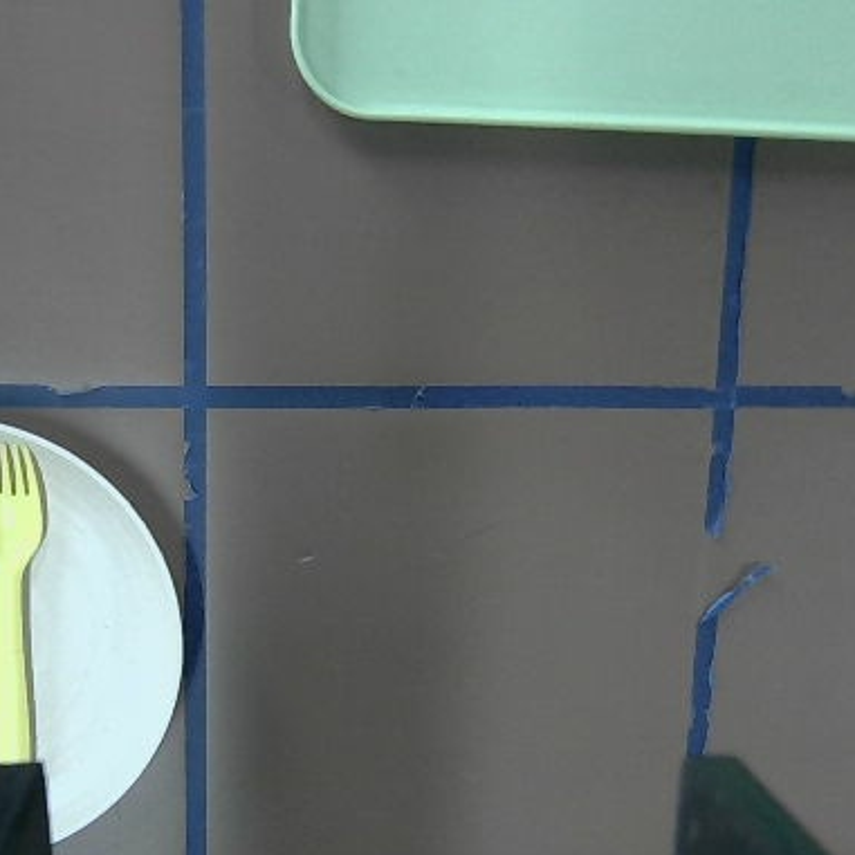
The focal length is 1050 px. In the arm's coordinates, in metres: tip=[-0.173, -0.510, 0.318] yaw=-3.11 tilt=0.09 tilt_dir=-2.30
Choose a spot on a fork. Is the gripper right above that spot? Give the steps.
Fork: at (14, 515)
Spot straight below the gripper: (283, 523)
Error right in the image ≈ -0.117 m
Error up in the image ≈ 0.008 m
Image right, in the arm's axes = (cos(yaw), sin(yaw)) = (cos(-3.11), sin(-3.11)) = (-1.000, -0.032)
Image up, in the arm's axes = (-sin(yaw), cos(yaw)) = (0.032, -1.000)
Move = error right × image right + error up × image up = -0.117 × (-1.000, -0.032) + 0.008 × (0.032, -1.000) = (0.117, -0.004) m
New position = tip + move = (-0.173, -0.510) + (0.117, -0.004) = (-0.056, -0.514) m
Distance to move = √(0.117² + (-0.004)²) = 0.117 m
Lined up (within 0.02 m)? 0.117 ≥ 0.02, so no
